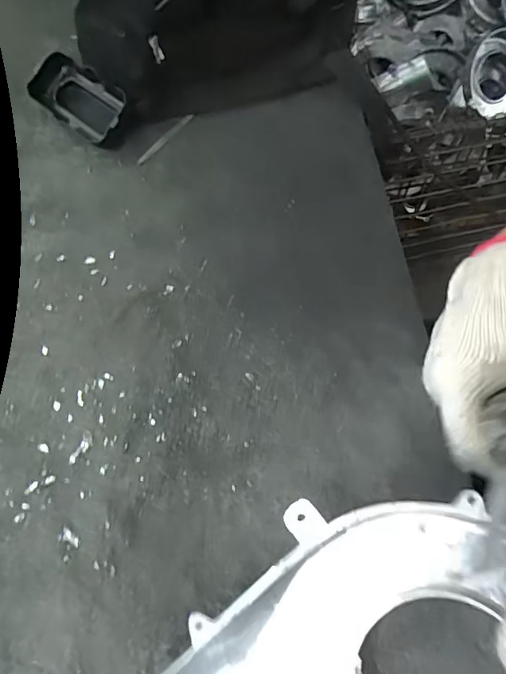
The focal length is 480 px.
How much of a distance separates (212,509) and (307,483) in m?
0.060

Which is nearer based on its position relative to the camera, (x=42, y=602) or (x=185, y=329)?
(x=42, y=602)

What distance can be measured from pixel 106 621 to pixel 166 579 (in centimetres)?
3.8

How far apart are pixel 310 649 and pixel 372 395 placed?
0.153m

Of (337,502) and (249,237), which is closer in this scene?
(337,502)

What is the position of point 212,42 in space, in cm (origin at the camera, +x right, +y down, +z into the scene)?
(-3.8, -28.1, 45.8)

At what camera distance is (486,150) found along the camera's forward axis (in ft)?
2.981

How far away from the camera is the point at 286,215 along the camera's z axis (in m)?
0.401

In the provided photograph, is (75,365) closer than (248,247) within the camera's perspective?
Yes

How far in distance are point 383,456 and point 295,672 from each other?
12.8 centimetres

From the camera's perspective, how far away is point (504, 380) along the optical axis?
0.831 feet

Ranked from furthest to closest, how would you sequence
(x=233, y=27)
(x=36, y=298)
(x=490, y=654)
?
(x=233, y=27)
(x=36, y=298)
(x=490, y=654)

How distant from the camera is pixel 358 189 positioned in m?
0.415

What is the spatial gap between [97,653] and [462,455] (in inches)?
8.63

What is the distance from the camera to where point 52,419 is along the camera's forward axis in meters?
0.316

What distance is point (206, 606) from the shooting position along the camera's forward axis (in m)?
0.264

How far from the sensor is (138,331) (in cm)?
34.6

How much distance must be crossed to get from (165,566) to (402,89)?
81.6 centimetres

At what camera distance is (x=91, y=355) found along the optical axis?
1.107ft

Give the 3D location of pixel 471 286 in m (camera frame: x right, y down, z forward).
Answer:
(0.129, -0.030, 0.284)

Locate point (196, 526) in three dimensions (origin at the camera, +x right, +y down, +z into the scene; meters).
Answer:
(-0.034, 0.112, 0.285)

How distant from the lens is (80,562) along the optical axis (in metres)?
0.275

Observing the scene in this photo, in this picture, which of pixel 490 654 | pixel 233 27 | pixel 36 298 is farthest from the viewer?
pixel 233 27
